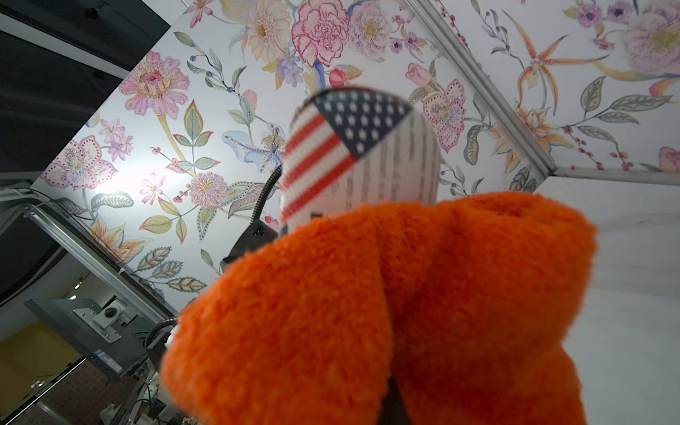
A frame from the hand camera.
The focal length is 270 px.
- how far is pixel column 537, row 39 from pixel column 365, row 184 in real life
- about 657mm
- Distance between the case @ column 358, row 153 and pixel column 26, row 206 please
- about 981mm
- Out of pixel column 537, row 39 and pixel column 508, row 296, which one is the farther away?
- pixel column 537, row 39
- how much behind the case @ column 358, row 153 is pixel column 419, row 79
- about 633mm
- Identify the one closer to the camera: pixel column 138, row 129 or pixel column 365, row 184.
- pixel column 365, row 184
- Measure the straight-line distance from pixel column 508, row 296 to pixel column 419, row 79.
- about 764mm
